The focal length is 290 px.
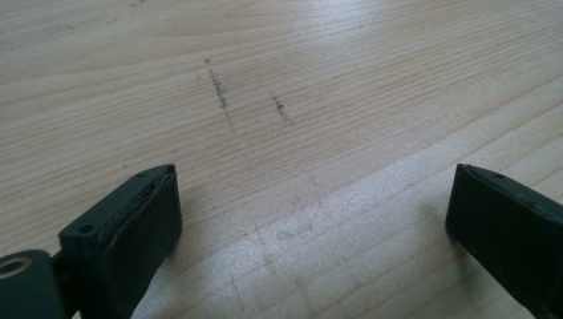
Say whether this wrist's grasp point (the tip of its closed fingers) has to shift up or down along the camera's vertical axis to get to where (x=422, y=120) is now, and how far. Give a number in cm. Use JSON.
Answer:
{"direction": "up", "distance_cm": 2.3}

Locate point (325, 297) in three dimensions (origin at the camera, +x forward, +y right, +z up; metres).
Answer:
(0.089, 0.014, -0.043)

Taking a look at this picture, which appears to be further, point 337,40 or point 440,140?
point 337,40

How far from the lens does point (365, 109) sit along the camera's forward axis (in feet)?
0.391

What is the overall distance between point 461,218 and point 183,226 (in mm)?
87

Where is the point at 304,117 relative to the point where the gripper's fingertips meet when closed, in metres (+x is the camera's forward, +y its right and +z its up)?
(0.005, 0.000, 0.025)

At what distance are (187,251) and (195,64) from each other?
84mm

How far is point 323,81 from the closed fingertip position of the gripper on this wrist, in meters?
0.044

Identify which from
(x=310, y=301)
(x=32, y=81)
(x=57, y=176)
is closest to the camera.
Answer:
(x=310, y=301)

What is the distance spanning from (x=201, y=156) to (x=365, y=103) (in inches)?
2.79

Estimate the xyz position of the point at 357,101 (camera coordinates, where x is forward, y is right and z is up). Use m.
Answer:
(0.121, 0.032, 0.024)

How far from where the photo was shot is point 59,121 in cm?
12.1

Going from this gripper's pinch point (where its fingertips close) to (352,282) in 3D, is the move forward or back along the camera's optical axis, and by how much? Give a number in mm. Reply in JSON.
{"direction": "back", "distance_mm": 23}

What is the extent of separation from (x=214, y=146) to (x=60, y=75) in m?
0.086

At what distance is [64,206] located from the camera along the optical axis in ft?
0.343

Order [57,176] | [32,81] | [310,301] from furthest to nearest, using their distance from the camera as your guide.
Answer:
[32,81] → [57,176] → [310,301]

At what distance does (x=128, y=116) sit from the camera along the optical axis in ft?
0.398

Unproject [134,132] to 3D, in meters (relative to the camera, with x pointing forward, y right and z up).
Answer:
(0.118, -0.060, 0.011)

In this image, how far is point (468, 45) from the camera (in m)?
0.134

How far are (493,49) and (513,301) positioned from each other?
0.108 meters

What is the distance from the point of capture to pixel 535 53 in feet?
0.428

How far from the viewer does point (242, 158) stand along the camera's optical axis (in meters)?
0.111

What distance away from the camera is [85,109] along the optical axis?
123mm

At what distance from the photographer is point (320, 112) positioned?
119 mm

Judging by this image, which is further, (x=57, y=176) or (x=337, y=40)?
(x=337, y=40)

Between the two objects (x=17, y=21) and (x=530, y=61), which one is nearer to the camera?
(x=530, y=61)

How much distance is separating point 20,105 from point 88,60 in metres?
0.034
